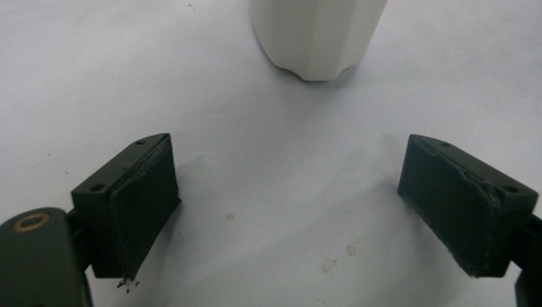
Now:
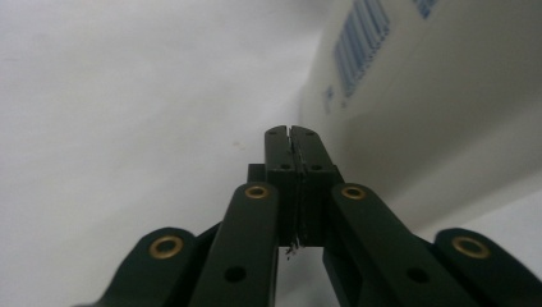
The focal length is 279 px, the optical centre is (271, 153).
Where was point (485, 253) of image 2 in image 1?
on the gripper
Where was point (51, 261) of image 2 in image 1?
[17, 77]
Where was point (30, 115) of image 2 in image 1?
out of view
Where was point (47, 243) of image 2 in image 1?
[15, 65]
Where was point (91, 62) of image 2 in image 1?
out of view
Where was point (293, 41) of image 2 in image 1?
out of view
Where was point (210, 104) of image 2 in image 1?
out of view
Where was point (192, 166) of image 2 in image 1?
[146, 20]
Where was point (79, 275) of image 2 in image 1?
[38, 87]
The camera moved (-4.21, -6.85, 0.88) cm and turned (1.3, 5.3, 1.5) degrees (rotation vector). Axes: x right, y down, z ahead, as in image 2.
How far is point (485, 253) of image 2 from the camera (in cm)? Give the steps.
Same point in image 1: it moves with the camera, so can't triangulate
Depth ≈ 5.7 cm
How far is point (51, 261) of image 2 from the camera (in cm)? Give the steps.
Same point in image 1: (17, 77)
Lens distortion: small
Corrected for the turn = (17, 77) rotated by (-1.3, -5.3, -1.5) degrees = (-35, 84)
Disparity in y = 84 − 261 = -177 px
Pixels from centre = 84 − 153 = -69 px
Depth = (focal length × move down − pixels from centre × move ahead) ÷ disparity = (279 × (-6.85) − (-69) × 0.88) ÷ (-177) = (-1911.15 − (-60.72)) ÷ (-177) = -1850.43 ÷ (-177) = 10.5 cm
